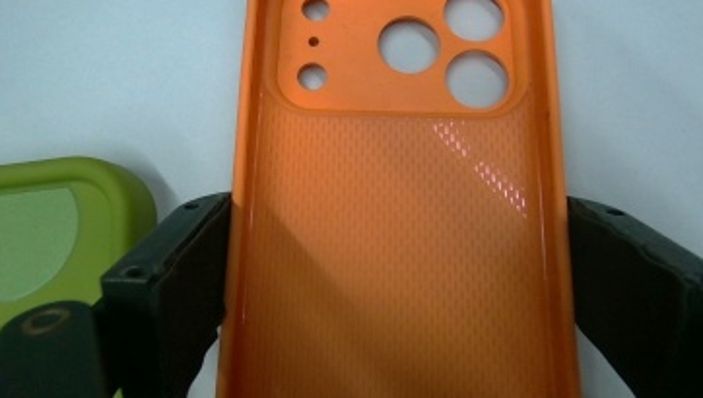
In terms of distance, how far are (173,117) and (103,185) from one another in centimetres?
2.7

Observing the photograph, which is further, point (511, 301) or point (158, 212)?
point (158, 212)

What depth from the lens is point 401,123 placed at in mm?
94

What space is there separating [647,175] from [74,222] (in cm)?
13.9

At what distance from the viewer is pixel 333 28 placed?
99 mm

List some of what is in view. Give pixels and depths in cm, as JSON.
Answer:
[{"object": "green case", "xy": [30, 235], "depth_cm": 9.6}, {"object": "orange case", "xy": [399, 245], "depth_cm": 8.9}]

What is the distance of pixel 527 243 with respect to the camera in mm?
88

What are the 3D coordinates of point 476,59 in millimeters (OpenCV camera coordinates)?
(30, -34, 101)

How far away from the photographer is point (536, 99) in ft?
0.30

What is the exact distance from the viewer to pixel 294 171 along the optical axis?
0.303ft

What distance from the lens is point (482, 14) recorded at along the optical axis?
0.10 metres

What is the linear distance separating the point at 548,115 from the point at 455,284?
0.04 metres

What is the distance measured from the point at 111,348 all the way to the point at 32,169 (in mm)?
60

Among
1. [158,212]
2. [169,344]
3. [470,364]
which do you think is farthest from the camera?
[158,212]

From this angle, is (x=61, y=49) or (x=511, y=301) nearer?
(x=511, y=301)

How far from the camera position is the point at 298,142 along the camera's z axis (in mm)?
94

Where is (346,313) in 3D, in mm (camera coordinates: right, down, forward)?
(-1, 23, 87)

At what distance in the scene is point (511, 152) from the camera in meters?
0.09
